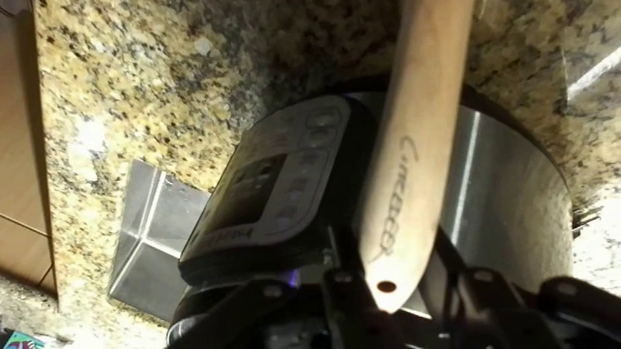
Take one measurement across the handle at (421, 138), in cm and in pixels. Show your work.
Real span ~ 2.2 cm
Edges: (380, 130), (452, 145)
Span in pixels = sqrt((452 - 380)**2 + (145 - 130)**2) = 74 px
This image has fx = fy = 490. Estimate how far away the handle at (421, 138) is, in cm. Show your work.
Distance from the camera = focal length * real span / span in pixels = 490 * 2.2 / 74 = 14.6 cm
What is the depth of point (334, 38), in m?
0.319
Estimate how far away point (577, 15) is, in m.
0.265
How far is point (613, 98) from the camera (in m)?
0.297
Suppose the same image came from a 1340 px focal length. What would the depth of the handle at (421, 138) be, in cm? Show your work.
Distance from the camera = focal length * real span / span in pixels = 1340 * 2.2 / 74 = 39.8 cm
